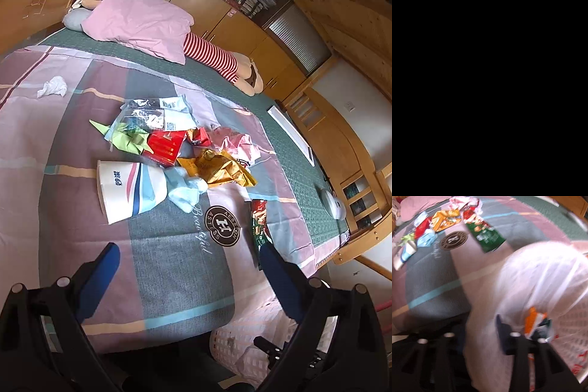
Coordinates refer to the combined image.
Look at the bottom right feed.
Q1. Range to point <437, 253>? Use centimeters.
A1. 19.3

Q2. Camera-to-point <411, 299> range? Use centimeters.
A2. 16.2

Q3. From this vantage point, how far off is point <451, 223>? Use centimeters.
A3. 21.7

Q4. I want the one farther from the camera, point <415, 233> or point <443, 286>.
A4. point <415, 233>

